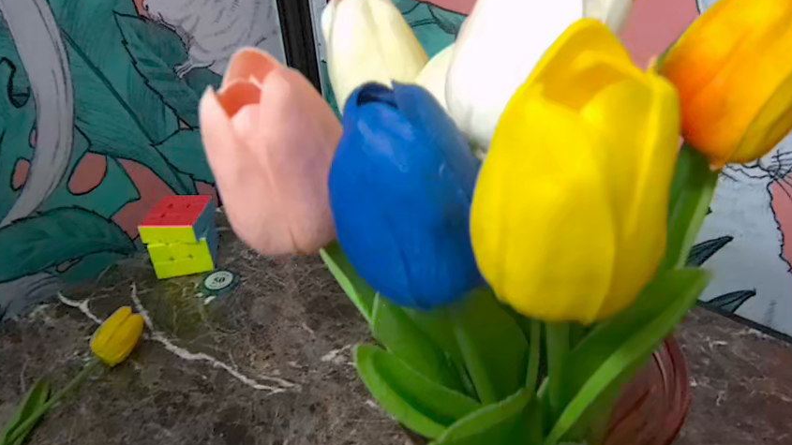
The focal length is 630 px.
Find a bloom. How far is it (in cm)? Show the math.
Location: (572, 189)
Edges: (487, 158), (670, 184)
Span in pixels = √((670 − 487)² + (184 − 158)²) = 185 px
Real span ≈ 2.6 cm
Distance from the camera = focal length × real span / span in pixels = 630 × 2.6 / 185 = 8.9 cm
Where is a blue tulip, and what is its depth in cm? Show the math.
Location: (403, 162)
Edges: (400, 85), (408, 306)
Span in pixels = √((408 − 400)² + (306 − 85)²) = 221 px
Real span ≈ 4.0 cm
Distance from the camera = focal length × real span / span in pixels = 630 × 4.0 / 221 = 11.4 cm
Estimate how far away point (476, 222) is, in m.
0.10
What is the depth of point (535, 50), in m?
0.13
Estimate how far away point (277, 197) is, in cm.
13.5
